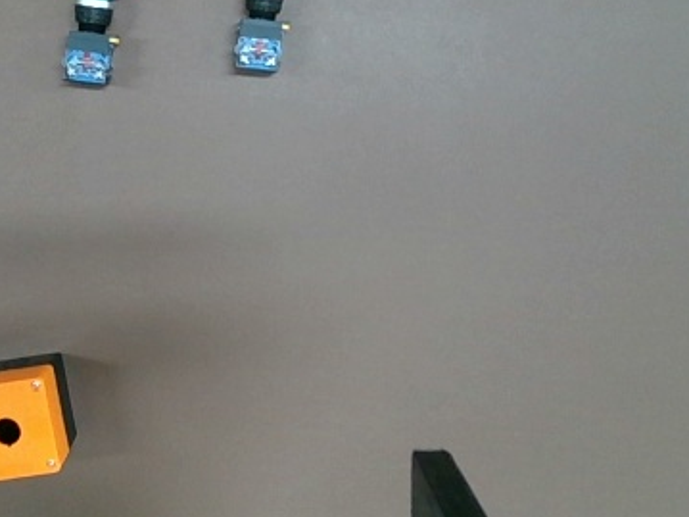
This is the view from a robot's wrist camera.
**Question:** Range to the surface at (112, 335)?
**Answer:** 0.619 meters.

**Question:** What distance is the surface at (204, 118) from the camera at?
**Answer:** 0.593 meters.

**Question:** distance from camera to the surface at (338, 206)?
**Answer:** 0.623 meters.

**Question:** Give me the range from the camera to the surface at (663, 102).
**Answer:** 0.641 meters.

